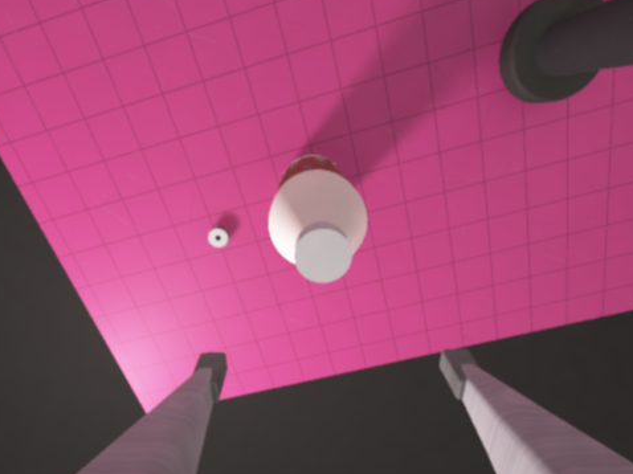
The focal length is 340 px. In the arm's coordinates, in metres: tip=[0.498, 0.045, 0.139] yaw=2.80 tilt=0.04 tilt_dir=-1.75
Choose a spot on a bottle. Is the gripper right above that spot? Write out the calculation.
Bottle: at (317, 204)
Where the gripper would land: (321, 271)
Gap right in the image ≈ -0.001 m
Gap up in the image ≈ 0.028 m
Image right, in the arm's axes = (cos(yaw), sin(yaw)) = (cos(2.80), sin(2.80)) = (-0.942, 0.335)
Image up, in the arm's axes = (-sin(yaw), cos(yaw)) = (-0.335, -0.942)
Move = gap right · image right + gap up · image up = -0.001 · (-0.942, 0.335) + 0.028 · (-0.335, -0.942) = (-0.008, -0.027) m
Target = tip + move = (0.498, 0.045) + (-0.008, -0.027) = (0.490, 0.018) m
Distance to move = √((-0.008)² + (-0.027)²) = 0.028 m
Lined up (within 0.02 m)? 0.028 ≥ 0.02, so no
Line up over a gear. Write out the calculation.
Gear: at (221, 233)
Where the gripper would land: (321, 271)
Gap right in the image ≈ -0.100 m
Gap up in the image ≈ -0.039 m (as if seen from straight overhead; perspective puts the point's pixel above the landing spot)
Image right, in the arm's axes = (cos(yaw), sin(yaw)) = (cos(2.80), sin(2.80)) = (-0.942, 0.335)
Image up, in the arm's axes = (-sin(yaw), cos(yaw)) = (-0.335, -0.942)
Move = gap right · image right + gap up · image up = -0.100 · (-0.942, 0.335) + (-0.039) · (-0.335, -0.942) = (0.107, 0.003) m
Target = tip + move = (0.498, 0.045) + (0.107, 0.003) = (0.605, 0.048) m
Distance to move = √(0.107² + 0.003²) = 0.107 m
Lined up before moving (within 0.02 m)? 0.107 ≥ 0.02, so no
